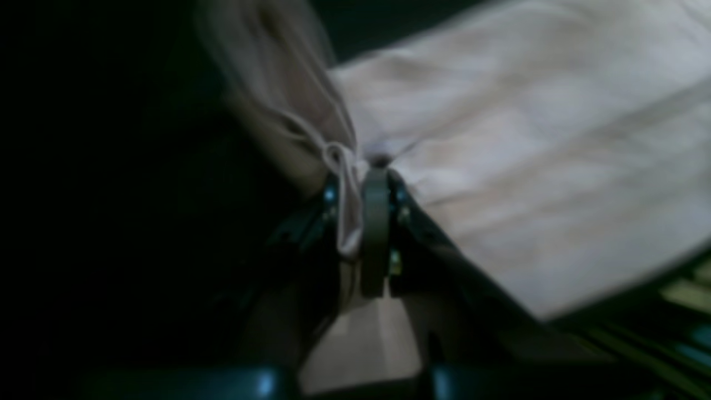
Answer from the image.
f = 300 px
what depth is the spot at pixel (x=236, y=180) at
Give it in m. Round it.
0.16

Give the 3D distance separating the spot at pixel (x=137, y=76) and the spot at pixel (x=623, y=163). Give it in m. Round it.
0.27

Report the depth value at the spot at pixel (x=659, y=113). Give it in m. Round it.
0.16

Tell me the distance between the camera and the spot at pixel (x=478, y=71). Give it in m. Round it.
0.16

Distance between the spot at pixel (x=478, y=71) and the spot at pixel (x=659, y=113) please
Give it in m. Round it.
0.10

